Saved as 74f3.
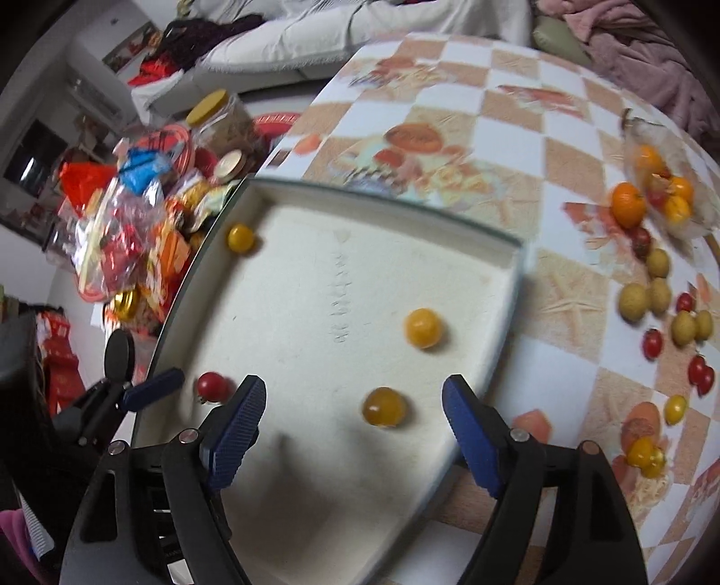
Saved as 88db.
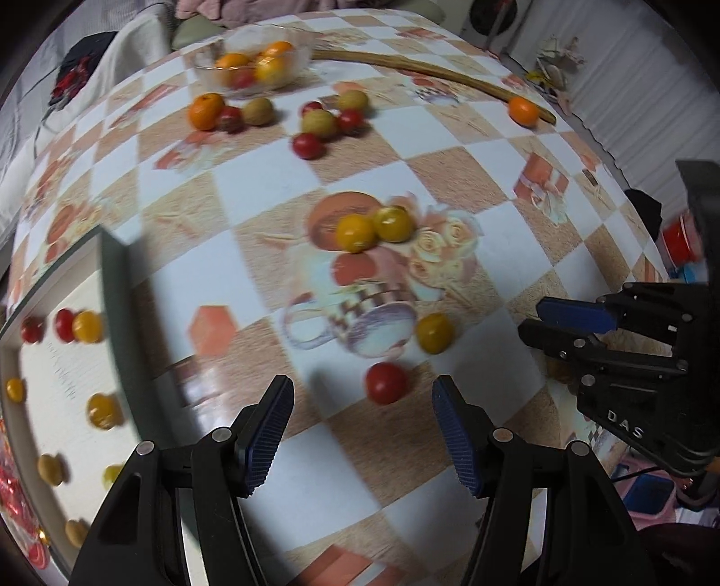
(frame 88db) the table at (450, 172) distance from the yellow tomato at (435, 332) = 13.3 centimeters
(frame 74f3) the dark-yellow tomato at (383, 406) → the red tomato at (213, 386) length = 11.8 centimeters
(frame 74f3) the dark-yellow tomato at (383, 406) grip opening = 2.3 centimeters
